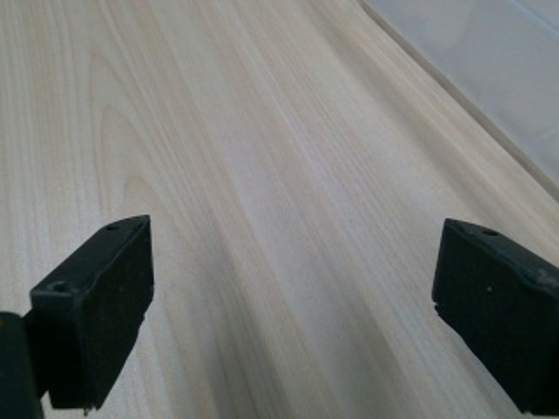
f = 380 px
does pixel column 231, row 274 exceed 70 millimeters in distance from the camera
Yes
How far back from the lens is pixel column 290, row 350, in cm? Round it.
The camera is 12 centimeters from pixel column 290, row 350.
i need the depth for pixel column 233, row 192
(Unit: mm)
I'd say 151 millimeters.
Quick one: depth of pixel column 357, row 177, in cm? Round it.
Somewhere near 15 centimeters.
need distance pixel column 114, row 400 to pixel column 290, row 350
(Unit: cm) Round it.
My estimate is 6 centimeters.
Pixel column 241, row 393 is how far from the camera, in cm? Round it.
12 centimeters or so.
